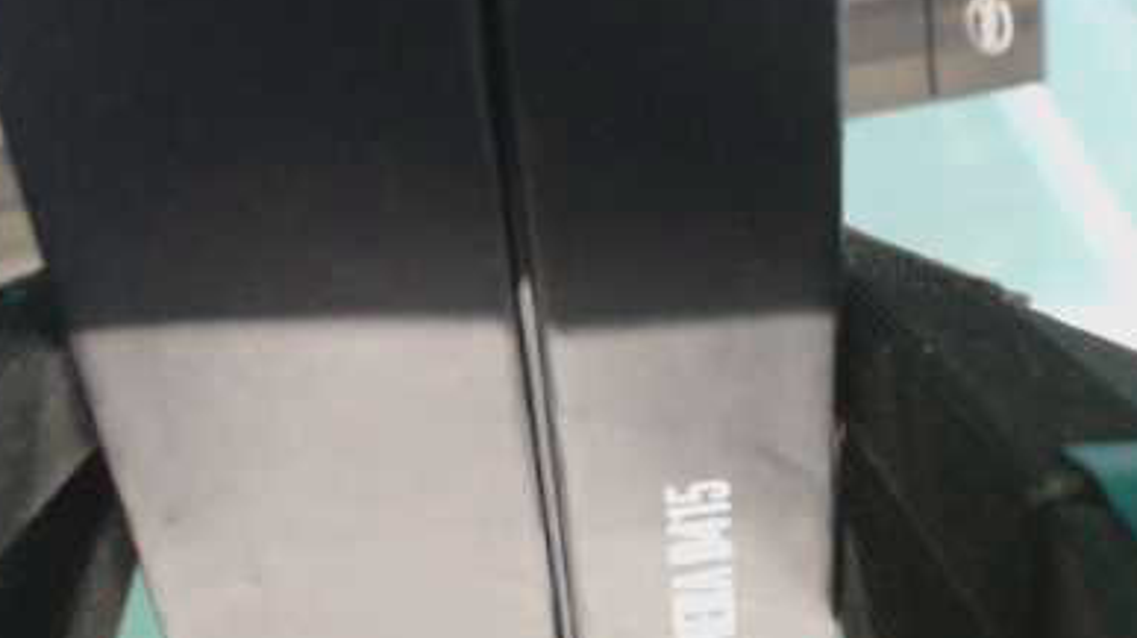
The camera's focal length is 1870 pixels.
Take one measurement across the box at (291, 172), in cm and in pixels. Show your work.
Real size: about 3.0 cm
Edge pixels: (29, 200), (493, 152)
Size in the image = sqrt((493 - 29)^2 + (200 - 152)^2) = 466 px
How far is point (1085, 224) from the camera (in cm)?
32.5
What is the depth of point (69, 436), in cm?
12.9
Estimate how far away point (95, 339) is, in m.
0.13
